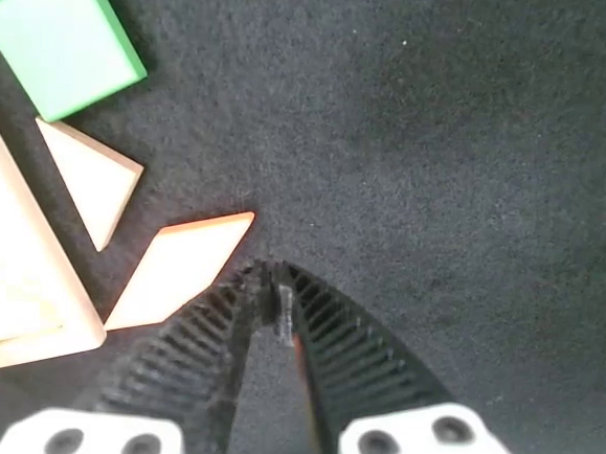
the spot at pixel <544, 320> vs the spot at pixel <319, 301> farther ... The spot at pixel <544, 320>.
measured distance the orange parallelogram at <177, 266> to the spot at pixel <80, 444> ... 4 inches.
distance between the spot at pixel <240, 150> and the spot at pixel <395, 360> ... 4 inches.
